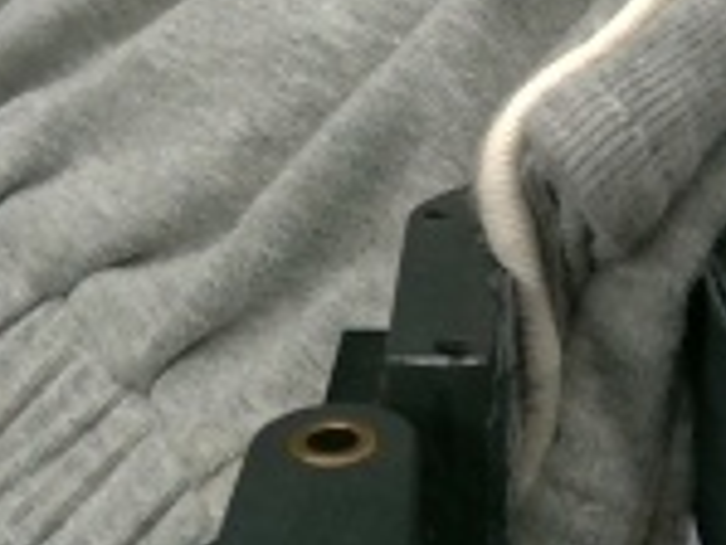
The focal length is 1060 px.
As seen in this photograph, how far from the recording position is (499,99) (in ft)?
0.354

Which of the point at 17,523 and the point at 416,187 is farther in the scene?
the point at 17,523

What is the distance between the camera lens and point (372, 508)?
65mm

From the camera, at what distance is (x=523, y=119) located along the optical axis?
8.7 centimetres

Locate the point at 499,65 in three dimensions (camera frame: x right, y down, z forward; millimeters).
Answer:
(14, -21, 108)

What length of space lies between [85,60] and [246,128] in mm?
48

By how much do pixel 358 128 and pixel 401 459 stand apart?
0.186 ft

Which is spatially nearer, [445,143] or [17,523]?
[445,143]

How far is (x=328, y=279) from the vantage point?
12.4 centimetres

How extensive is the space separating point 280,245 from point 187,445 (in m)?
0.026

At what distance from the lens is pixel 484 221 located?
89 millimetres

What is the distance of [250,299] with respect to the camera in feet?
0.432

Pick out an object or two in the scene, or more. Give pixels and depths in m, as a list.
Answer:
- thick folded sweatshirt (270,7): 0.143 m

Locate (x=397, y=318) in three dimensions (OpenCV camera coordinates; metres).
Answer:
(0.003, 0.003, 0.082)

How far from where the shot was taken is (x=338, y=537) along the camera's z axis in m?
0.062

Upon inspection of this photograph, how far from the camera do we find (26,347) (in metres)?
0.158

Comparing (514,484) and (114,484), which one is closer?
(514,484)

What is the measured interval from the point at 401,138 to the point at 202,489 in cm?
4.6
